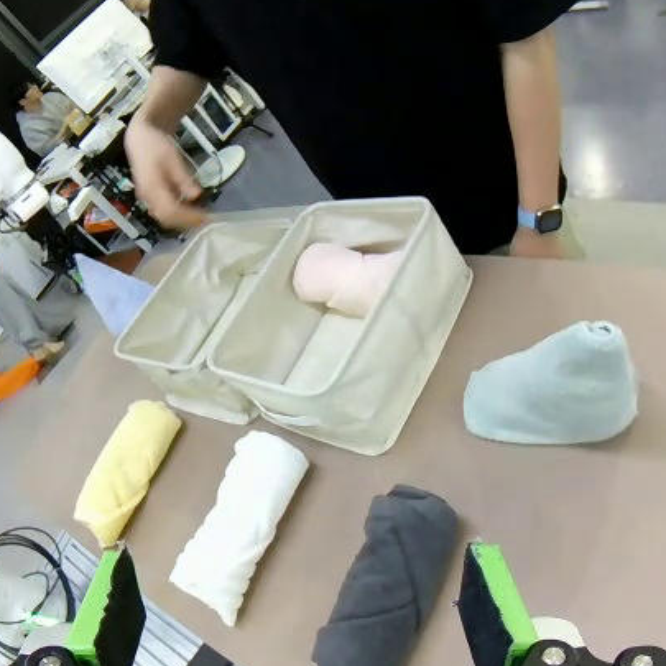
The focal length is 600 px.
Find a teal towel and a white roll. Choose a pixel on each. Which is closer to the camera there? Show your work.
Teal towel: pixel (563, 392), depth: about 47.1 cm
White roll: pixel (227, 545), depth: about 64.7 cm
Depths: 47.1 < 64.7
Answer: teal towel
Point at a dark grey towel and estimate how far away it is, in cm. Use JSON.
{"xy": [392, 586], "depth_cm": 51.9}
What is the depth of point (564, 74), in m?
2.335
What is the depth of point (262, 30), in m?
0.652
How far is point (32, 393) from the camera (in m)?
3.337
